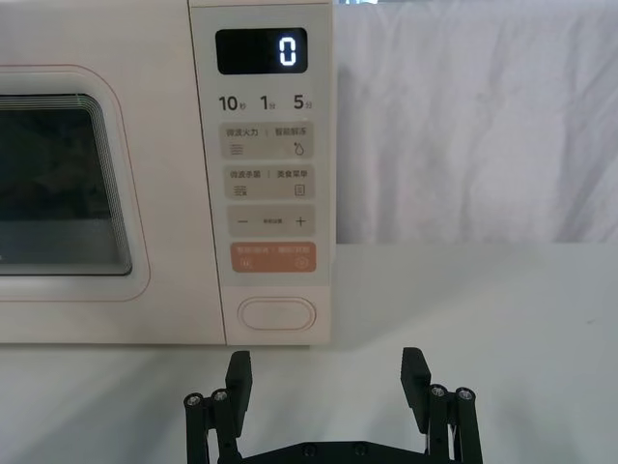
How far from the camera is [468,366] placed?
28.8cm

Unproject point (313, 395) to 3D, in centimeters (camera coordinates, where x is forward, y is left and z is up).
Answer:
(26.2, -0.4, -11.2)

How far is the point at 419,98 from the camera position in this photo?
51.9 cm

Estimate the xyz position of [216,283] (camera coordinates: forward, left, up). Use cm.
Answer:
(27.3, 6.6, -3.5)

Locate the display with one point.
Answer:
(262, 49)

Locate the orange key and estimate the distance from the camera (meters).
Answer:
(273, 258), 0.264 meters

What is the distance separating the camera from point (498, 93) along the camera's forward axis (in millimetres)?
511

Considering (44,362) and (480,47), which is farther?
(480,47)

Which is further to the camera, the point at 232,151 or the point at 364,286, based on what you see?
the point at 364,286

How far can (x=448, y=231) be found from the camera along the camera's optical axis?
589mm

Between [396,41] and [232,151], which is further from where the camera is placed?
[396,41]

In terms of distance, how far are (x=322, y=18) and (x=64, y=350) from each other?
12.28 inches

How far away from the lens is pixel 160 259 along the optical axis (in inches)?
10.57

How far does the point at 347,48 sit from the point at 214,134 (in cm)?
34.1

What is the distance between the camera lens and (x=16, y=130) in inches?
9.46

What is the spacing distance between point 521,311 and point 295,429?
24.6 cm

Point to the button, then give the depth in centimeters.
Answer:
(277, 315), 28.2 centimeters

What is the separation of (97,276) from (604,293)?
0.472 meters

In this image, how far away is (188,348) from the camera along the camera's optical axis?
1.011ft

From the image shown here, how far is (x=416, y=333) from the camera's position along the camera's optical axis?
0.326 meters
